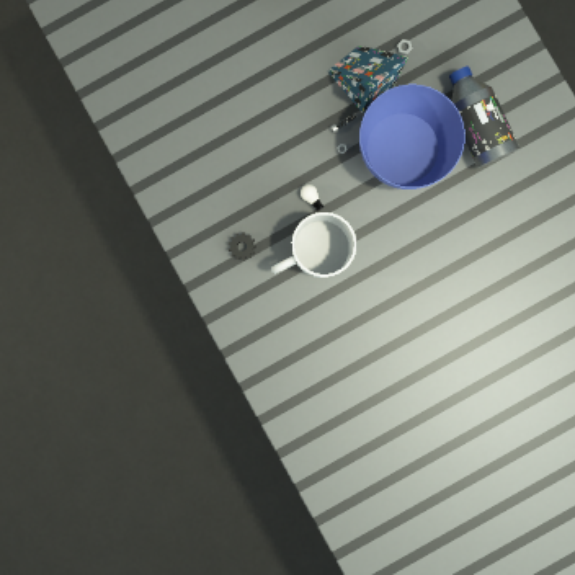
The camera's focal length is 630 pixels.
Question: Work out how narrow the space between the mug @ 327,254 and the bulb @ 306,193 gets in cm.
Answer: approx. 1.0 cm

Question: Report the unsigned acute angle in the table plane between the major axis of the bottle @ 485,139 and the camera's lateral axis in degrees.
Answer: approx. 66°

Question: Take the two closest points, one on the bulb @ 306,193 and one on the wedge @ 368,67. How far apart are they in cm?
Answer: approx. 13.1 cm

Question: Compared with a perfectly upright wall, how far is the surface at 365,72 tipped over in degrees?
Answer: approx. 34°

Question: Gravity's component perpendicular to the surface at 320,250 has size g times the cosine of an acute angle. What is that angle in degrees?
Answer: approx. 0°

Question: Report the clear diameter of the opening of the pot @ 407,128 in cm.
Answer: approx. 13.7 cm

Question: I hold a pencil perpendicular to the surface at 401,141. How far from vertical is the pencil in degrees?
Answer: approx. 0°

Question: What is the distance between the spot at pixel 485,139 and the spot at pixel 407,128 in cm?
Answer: approx. 11.3 cm

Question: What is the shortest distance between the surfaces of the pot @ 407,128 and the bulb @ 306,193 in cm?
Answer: approx. 7.9 cm

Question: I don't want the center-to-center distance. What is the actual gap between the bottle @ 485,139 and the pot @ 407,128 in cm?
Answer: approx. 1.8 cm

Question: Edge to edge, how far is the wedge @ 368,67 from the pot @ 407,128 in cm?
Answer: approx. 0.9 cm

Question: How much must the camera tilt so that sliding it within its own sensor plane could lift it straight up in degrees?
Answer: approx. 89°

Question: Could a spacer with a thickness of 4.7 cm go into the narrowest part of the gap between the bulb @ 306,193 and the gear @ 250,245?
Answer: yes

